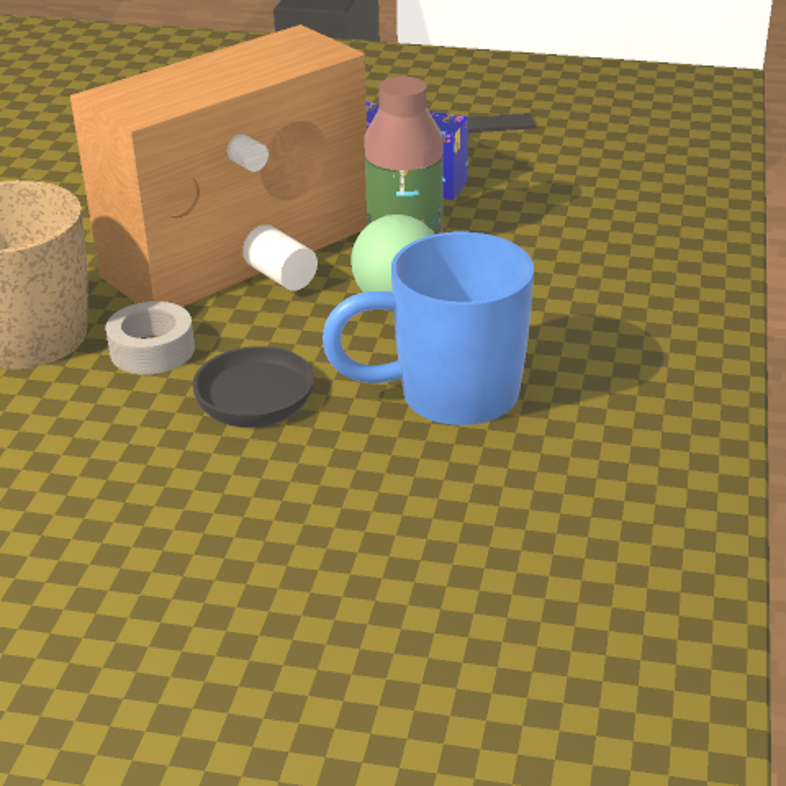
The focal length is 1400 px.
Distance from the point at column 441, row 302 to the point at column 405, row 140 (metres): 0.186
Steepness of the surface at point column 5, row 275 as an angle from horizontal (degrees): 87
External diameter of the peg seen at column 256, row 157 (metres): 0.017
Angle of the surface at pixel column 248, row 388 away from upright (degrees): 90
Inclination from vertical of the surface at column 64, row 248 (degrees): 2
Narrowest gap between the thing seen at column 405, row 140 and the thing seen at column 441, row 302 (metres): 0.110
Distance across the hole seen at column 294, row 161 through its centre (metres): 0.052
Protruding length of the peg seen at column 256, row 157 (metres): 0.018
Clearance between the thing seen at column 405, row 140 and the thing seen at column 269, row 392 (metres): 0.134
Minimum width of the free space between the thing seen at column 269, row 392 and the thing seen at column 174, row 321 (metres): 0.022
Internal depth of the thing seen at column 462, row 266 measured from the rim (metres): 0.078
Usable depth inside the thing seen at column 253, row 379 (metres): 0.009
